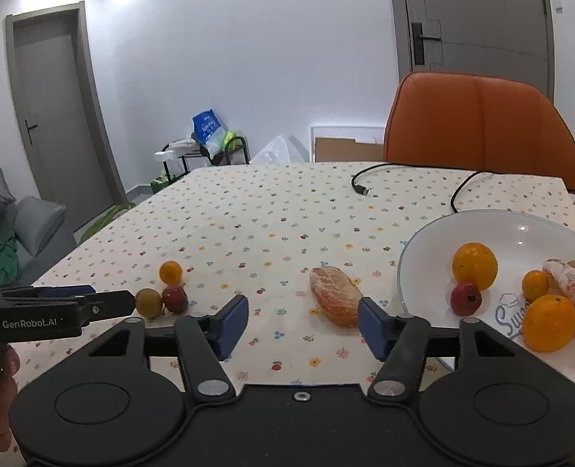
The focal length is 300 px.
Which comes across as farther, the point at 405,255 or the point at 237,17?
the point at 237,17

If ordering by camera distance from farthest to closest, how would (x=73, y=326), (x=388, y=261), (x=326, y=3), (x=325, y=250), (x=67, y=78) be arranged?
(x=67, y=78), (x=326, y=3), (x=325, y=250), (x=388, y=261), (x=73, y=326)

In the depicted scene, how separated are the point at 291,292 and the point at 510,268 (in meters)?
0.20

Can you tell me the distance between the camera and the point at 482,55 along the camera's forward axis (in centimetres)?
107.4

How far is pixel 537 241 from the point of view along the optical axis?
8.12 inches

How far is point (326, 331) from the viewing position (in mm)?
208

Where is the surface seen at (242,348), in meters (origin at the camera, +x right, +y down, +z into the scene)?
(-0.033, 0.083, 0.206)

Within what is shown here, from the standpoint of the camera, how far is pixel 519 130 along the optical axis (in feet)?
1.55

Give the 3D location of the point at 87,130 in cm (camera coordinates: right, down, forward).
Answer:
(-185.2, -93.4, 219.9)

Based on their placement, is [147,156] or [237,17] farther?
[147,156]

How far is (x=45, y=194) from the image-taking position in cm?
190.4

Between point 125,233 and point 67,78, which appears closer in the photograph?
point 125,233

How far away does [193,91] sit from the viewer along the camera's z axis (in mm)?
1887

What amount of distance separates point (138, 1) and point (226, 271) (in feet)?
8.37

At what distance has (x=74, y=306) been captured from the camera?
143mm

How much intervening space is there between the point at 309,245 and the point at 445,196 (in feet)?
0.64

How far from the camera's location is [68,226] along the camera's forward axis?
52.19 inches

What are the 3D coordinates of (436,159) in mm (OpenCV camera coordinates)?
(284, -142, 515)

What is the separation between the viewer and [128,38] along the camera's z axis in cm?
183.5

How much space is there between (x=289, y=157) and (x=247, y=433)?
1.65 metres

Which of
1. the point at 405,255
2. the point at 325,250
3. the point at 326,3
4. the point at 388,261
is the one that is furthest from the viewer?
the point at 326,3

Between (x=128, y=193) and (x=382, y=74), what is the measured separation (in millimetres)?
2436

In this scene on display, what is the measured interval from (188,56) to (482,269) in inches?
85.61
